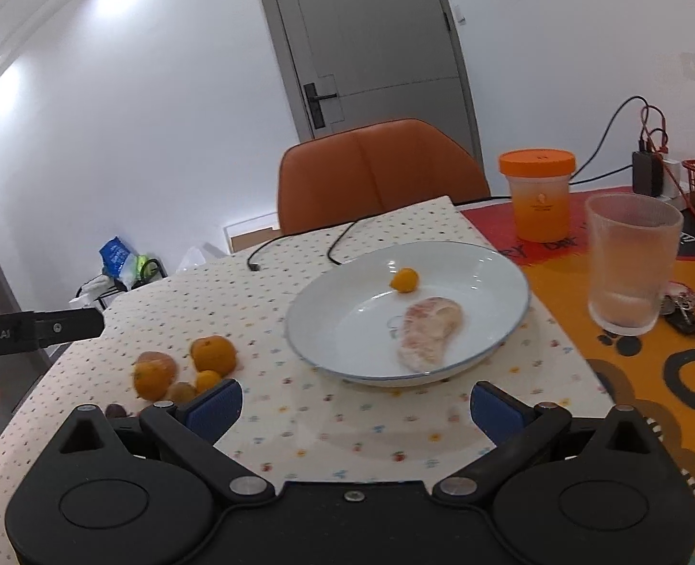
> Locate a plate with one point. Don't guess: give "unknown" if it isn't shown.
(344, 326)
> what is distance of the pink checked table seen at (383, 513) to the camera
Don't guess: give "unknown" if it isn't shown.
unknown
> Where in the image can you see a plastic cup? Don't guess: give "unknown" if it isn't shown.
(632, 264)
